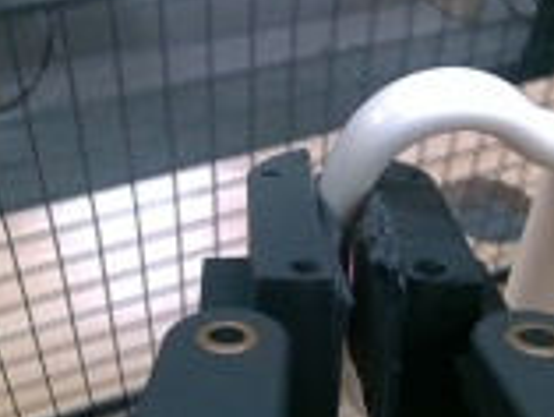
Estimate the true distance between the surface at (x=485, y=97) and the surface at (x=411, y=249). [millimeters] Answer: Just about 26 millimetres.
I'm trying to figure out if the surface at (x=471, y=196) or the surface at (x=93, y=372) is closer to the camera. Which? Answer: The closer one is the surface at (x=93, y=372).
What's the additional depth of the surface at (x=107, y=344) compared with the surface at (x=411, y=249), in millimeters? Answer: About 223 millimetres further away.
I need the actual distance from the surface at (x=375, y=143) to the surface at (x=107, y=344), not the on-screen one. [millimeters] Answer: Somewhere around 234 millimetres.
depth of the surface at (x=485, y=97)
[millimeters] Answer: The surface at (x=485, y=97) sits about 98 millimetres away.
So how far away from us is the surface at (x=407, y=319) in this picture, in millimeters? Answer: It's about 80 millimetres away.
The surface at (x=375, y=143) — depth, in millimeters? Answer: 97 millimetres from the camera.
What's the as-the-crow-flies distance from the surface at (x=407, y=319) to the surface at (x=471, y=196), in millimeters? Answer: Somewhere around 316 millimetres.
